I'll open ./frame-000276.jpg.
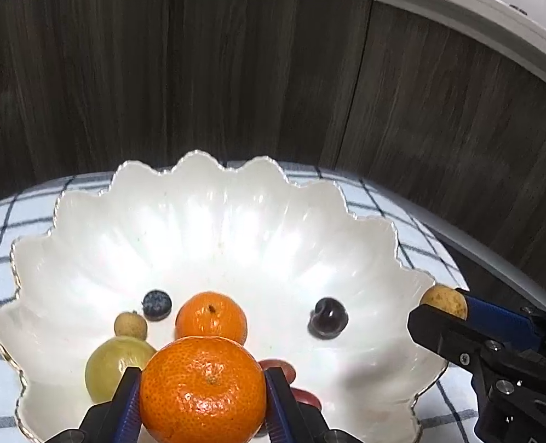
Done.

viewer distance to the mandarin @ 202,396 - 3.4 in
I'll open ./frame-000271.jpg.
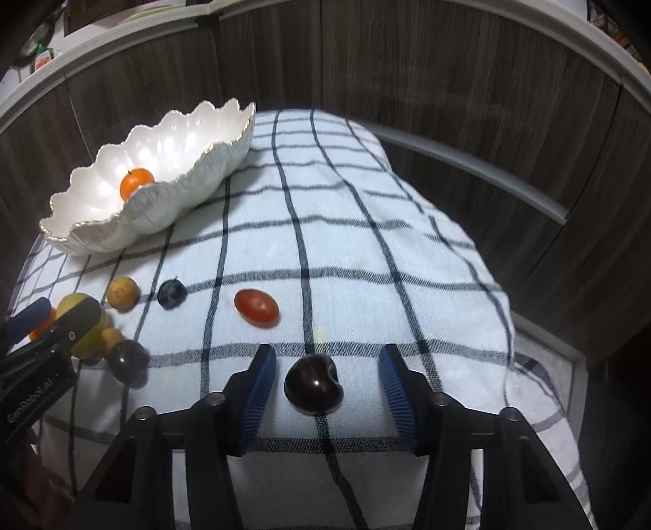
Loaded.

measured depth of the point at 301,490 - 3.3 in
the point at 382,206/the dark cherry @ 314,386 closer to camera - the dark cherry @ 314,386
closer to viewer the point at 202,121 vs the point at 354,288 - the point at 354,288
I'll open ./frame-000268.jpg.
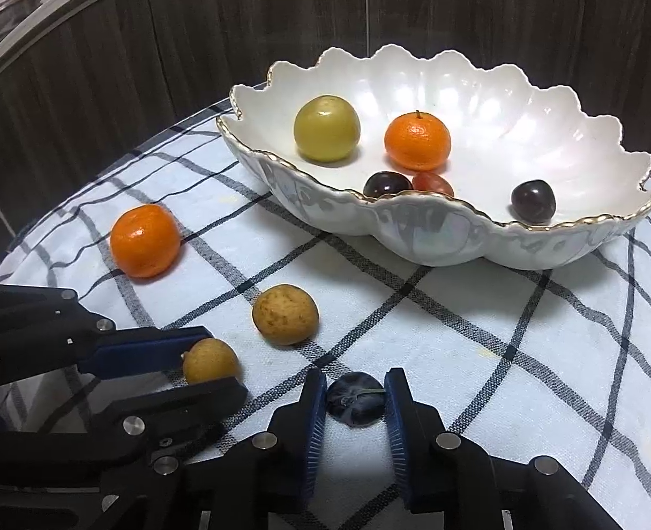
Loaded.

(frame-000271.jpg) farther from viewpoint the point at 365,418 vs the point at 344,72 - the point at 344,72
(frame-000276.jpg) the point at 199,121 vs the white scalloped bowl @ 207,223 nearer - the white scalloped bowl @ 207,223
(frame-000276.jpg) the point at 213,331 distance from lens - 7.4 in
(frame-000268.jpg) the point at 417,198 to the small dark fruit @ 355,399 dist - 2.8 in
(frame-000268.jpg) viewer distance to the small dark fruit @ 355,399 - 4.3 in
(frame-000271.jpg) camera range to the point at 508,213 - 16.9 in
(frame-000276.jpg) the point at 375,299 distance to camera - 9.8 in
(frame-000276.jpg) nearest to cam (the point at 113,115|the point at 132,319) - the point at 132,319
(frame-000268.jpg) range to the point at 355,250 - 7.0 in
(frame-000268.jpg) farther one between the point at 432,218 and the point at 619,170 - the point at 619,170
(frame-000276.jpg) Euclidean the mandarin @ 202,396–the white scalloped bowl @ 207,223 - 8.5 in
